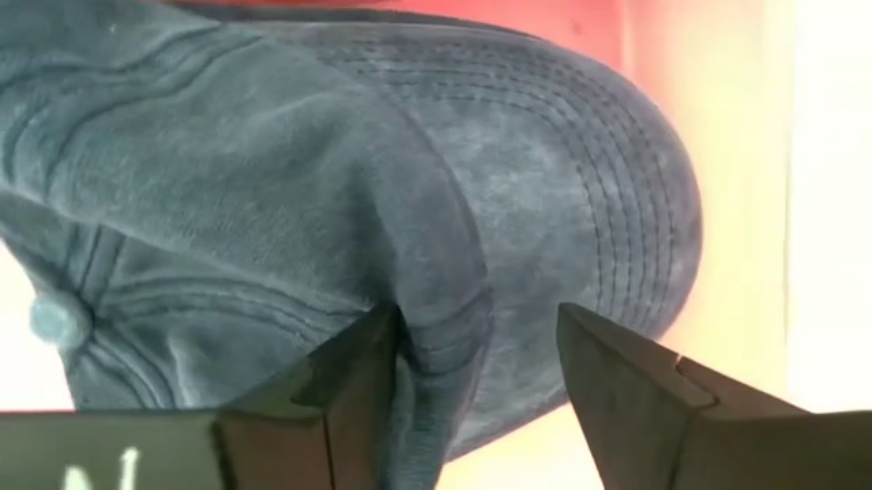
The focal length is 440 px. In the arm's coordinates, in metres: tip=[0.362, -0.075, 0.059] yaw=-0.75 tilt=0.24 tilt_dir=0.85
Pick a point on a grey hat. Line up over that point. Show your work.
Grey hat: at (279, 169)
Where the gripper would land: (479, 323)
Gap right in the image ≈ -0.049 m
Gap up in the image ≈ 0.039 m
Image right, in the arm's axes = (cos(yaw), sin(yaw)) = (cos(-0.75), sin(-0.75)) = (0.732, -0.682)
Image up, in the arm's axes = (-sin(yaw), cos(yaw)) = (0.682, 0.732)
Move = gap right × image right + gap up × image up = -0.049 × (0.732, -0.682) + 0.039 × (0.682, 0.732) = (-0.009, 0.062) m
Goal = tip + move = (0.362, -0.075) + (-0.009, 0.062) = (0.353, -0.013) m
Length of the move = √((-0.009)² + 0.062²) = 0.063 m
Lined up already (within 0.02 m)? 0.063 ≥ 0.02, so no
